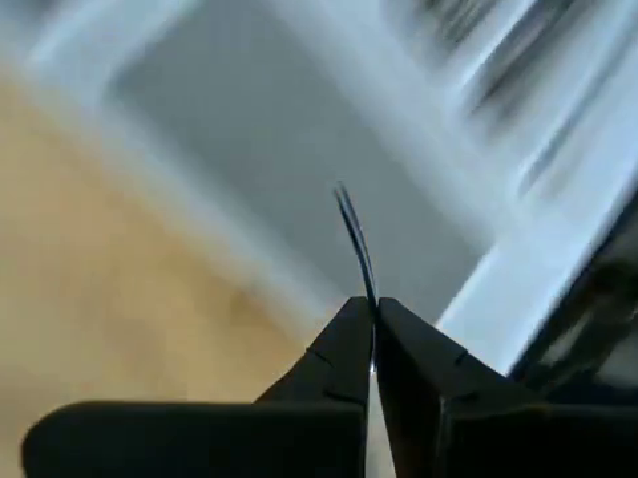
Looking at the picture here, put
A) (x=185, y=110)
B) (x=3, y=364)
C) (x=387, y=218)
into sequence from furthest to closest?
(x=387, y=218) → (x=185, y=110) → (x=3, y=364)

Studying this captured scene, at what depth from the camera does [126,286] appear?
0.570 ft

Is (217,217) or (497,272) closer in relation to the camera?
(217,217)

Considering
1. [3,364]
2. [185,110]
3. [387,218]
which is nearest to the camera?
[3,364]

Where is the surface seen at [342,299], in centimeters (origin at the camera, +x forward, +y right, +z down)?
(22.4, 1.2, 3.2)

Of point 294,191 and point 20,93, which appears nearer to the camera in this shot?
point 20,93

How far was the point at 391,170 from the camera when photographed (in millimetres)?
231

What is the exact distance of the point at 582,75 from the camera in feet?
0.83

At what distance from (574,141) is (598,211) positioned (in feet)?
0.22

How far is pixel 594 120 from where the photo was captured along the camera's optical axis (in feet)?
0.96

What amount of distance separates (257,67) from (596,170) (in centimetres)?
21.8

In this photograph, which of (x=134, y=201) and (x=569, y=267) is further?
(x=569, y=267)

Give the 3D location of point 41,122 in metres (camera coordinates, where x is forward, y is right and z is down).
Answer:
(0.162, -0.105, -0.044)

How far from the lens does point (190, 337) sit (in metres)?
0.18

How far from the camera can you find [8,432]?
6.05 inches

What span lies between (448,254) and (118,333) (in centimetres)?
17.9

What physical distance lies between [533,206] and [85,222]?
251mm

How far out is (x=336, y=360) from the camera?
7.0cm

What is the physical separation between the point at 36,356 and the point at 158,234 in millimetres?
63

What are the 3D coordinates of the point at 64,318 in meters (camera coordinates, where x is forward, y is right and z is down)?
(0.163, -0.097, 0.030)

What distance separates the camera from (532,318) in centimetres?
22.9

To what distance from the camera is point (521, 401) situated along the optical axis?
54mm

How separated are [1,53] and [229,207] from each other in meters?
0.10
